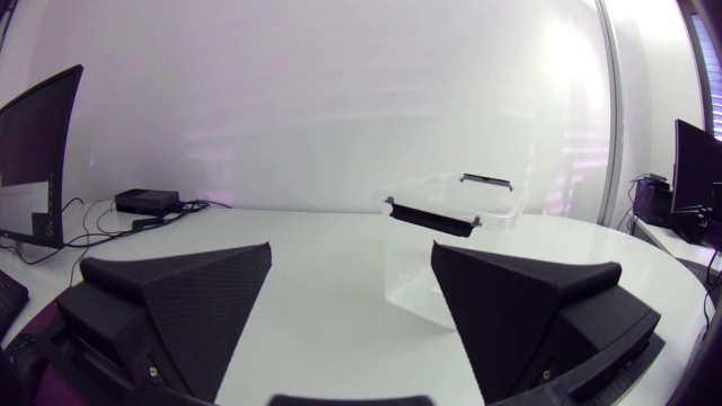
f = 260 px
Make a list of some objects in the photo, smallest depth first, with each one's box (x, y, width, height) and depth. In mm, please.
clear plastic box: [377, 174, 150, 155]; 269 mm
black rectangular device: [115, 188, 64, 29]; 605 mm

